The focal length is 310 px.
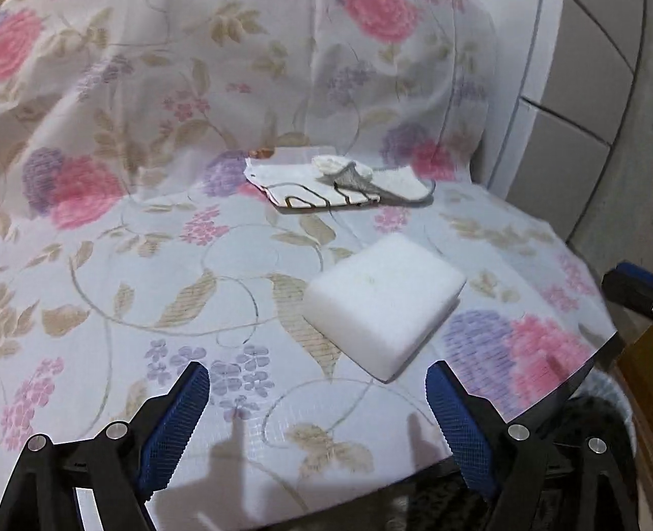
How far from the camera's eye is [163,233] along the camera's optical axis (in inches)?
9.92

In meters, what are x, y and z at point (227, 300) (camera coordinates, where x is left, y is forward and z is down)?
(0.065, 0.197, 0.023)

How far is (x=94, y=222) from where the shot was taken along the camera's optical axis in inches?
10.67

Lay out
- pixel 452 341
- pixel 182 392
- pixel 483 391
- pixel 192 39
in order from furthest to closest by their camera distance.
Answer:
pixel 192 39, pixel 452 341, pixel 483 391, pixel 182 392

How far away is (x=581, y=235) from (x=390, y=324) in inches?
43.39

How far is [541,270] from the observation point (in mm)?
277

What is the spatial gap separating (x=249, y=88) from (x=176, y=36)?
111 millimetres

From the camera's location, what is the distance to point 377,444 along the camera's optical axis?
14.4 centimetres

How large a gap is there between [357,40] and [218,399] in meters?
0.411

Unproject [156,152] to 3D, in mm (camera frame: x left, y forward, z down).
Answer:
(197, 313, -135)

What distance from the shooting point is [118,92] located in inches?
9.72

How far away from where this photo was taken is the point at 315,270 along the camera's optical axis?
0.767 ft

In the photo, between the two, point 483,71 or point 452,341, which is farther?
point 483,71

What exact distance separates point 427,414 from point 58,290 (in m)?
0.289

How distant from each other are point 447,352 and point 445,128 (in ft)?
1.240

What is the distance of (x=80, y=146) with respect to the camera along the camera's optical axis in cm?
25.8

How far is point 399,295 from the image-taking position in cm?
18.1

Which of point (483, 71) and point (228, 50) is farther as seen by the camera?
point (483, 71)

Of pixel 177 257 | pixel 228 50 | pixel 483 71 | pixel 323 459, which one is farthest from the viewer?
pixel 483 71

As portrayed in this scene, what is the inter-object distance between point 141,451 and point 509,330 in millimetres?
247

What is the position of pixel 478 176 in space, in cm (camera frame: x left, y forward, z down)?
(-33.7, 61.9, -20.0)

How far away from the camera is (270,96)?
0.334 metres

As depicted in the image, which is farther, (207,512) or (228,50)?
(228,50)
